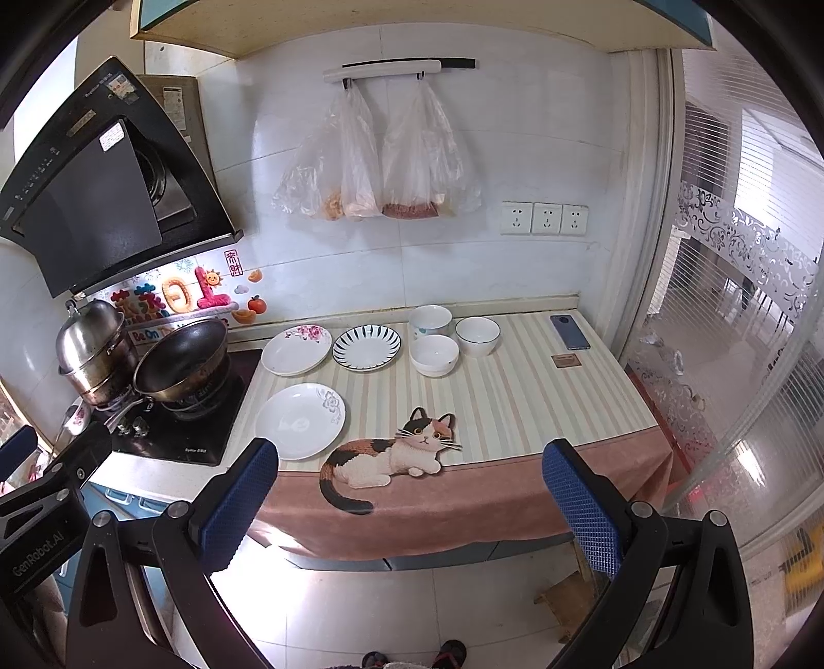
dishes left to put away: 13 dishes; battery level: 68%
How much is the width of the blue-striped plate seen at (x=366, y=348)? I need it in centimetres.
19.1 centimetres

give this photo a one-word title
kitchen

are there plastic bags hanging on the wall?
yes, plastic bags are hanging from the rail on the wall.

In this image, which is closer: the pink-flowered plate seen at (x=295, y=350) or the grey flower seen at (x=301, y=421)?
the grey flower

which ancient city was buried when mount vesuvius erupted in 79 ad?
pompeii was buried by the eruption of mount vesuvius.

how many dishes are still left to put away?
13 dishes

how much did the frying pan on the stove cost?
i can't tell what the pan cost from a photo.

